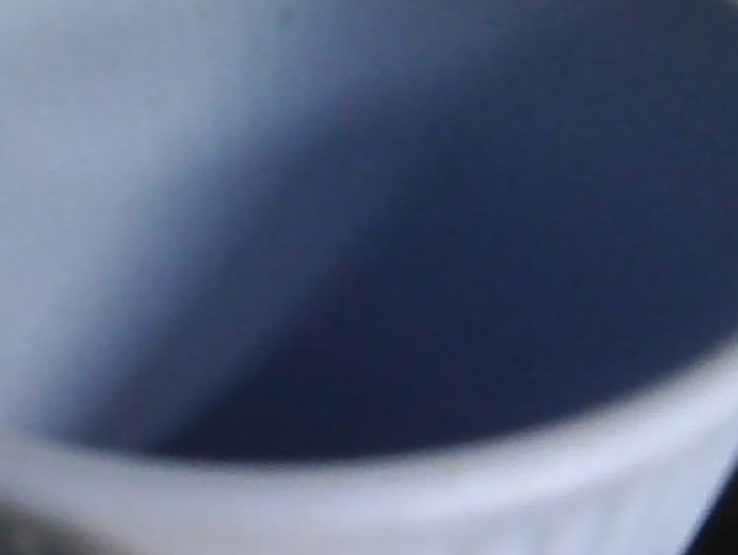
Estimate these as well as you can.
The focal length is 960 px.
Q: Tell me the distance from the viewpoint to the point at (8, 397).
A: About 10.1cm.
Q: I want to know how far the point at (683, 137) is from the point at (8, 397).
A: My estimate is 7.2cm.
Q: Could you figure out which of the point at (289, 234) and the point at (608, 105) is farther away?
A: Looks like the point at (289, 234).
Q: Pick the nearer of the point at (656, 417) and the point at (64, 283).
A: It's the point at (656, 417).
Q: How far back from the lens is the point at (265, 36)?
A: Maybe 10.6cm.
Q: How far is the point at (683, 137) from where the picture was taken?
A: 8.9cm, roughly.
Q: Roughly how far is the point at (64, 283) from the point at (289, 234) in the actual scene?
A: Looks like 2.8cm.
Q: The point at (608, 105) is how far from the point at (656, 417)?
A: Looks like 5.1cm.
